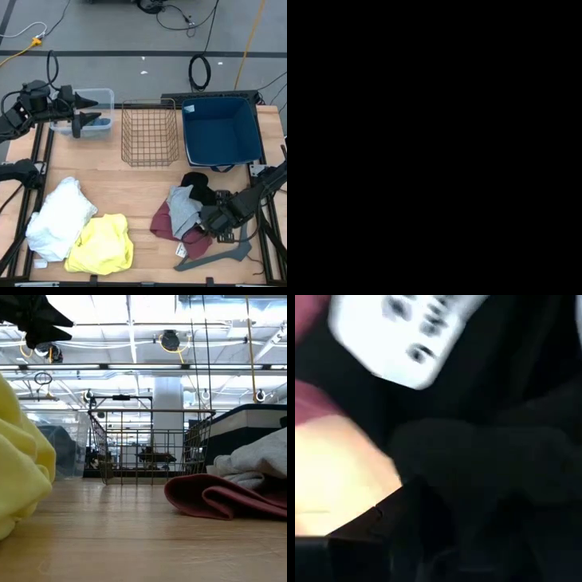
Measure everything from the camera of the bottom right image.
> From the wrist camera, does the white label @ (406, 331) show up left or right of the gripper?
left
